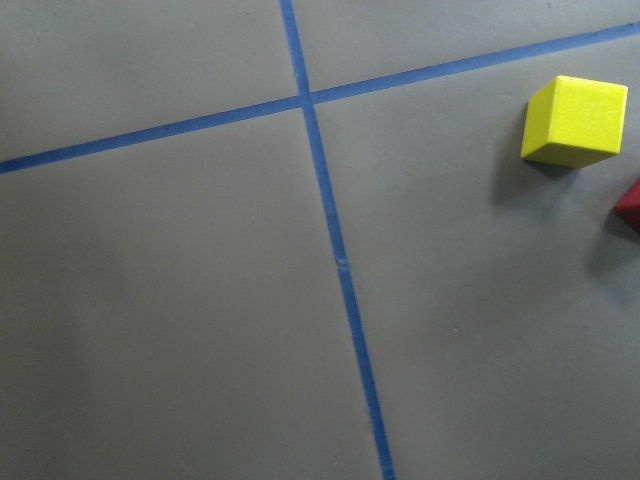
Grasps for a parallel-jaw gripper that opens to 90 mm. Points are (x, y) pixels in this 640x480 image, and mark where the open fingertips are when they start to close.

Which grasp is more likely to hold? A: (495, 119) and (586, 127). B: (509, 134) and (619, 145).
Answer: B

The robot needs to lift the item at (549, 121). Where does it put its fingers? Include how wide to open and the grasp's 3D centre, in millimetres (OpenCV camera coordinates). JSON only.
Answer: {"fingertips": [[562, 185], [569, 70]], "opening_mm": 87, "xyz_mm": [184, -86, 348]}

